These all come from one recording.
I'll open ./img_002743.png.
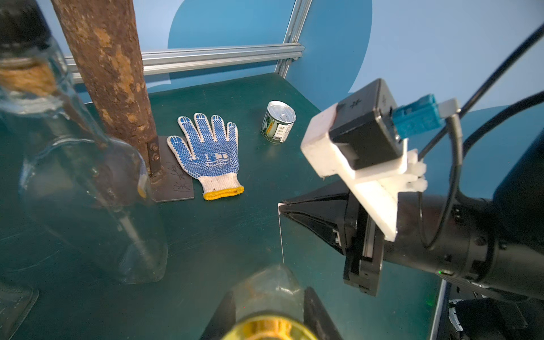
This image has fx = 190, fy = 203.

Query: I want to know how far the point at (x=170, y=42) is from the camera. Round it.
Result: roughly 40 centimetres
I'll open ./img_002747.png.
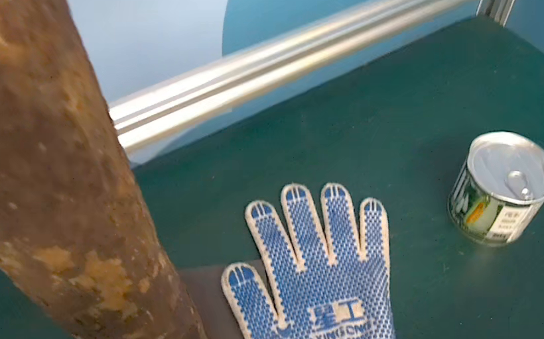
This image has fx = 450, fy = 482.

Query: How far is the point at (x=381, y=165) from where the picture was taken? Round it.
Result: roughly 43 centimetres
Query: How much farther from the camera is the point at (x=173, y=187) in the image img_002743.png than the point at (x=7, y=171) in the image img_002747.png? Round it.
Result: 20 centimetres
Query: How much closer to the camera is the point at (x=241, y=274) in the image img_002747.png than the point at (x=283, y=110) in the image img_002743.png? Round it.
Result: 10 centimetres
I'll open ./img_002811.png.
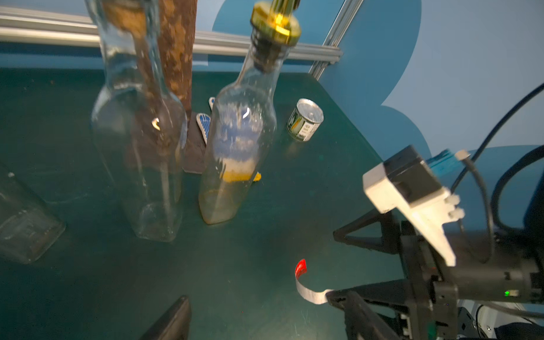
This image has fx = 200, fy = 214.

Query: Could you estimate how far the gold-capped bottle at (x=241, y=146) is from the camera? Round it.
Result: roughly 19 centimetres
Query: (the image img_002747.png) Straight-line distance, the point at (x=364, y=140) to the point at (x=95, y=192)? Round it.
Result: roughly 34 centimetres
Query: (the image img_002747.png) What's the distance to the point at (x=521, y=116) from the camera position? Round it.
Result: roughly 47 centimetres
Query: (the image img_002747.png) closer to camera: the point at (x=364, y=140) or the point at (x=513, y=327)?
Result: the point at (x=513, y=327)
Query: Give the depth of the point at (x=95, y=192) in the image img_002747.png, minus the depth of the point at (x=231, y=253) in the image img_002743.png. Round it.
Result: -15 centimetres
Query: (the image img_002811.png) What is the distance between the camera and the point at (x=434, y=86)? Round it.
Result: roughly 52 centimetres
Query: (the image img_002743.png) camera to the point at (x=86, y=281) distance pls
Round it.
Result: roughly 23 centimetres
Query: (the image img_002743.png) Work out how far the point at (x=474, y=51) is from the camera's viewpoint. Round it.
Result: roughly 40 centimetres
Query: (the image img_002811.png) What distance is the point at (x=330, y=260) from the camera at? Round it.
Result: roughly 35 centimetres
